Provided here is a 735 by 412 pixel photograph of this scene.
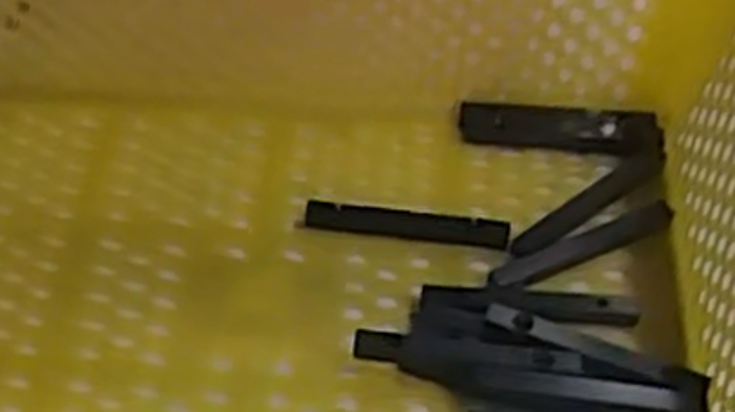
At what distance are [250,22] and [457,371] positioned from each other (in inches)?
6.64

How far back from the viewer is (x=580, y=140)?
0.503m

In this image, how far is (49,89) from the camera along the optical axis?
1.695ft

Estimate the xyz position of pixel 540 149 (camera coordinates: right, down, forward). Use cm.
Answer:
(6.7, -2.2, 50.6)

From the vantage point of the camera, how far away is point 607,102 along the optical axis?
0.515 metres

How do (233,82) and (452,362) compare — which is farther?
(233,82)

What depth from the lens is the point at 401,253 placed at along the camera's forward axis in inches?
18.74

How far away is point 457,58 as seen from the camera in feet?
1.670

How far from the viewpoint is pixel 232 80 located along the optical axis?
0.518 m

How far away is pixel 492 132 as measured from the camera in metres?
0.511

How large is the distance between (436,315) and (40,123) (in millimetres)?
182

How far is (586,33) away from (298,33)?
11.1 cm

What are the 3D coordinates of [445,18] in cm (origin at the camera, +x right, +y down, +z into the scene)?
(2.9, -7.2, 50.0)

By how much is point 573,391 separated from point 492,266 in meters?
0.065

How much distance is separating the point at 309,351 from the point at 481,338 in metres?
0.060

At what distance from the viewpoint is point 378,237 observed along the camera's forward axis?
48.0cm

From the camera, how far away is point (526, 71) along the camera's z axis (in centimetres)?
50.7

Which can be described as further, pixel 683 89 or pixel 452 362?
pixel 683 89

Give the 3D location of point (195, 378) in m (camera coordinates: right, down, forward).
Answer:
(-0.060, 0.060, 0.441)

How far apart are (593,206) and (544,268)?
0.037 m

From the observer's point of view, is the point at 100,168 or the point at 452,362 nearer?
the point at 452,362
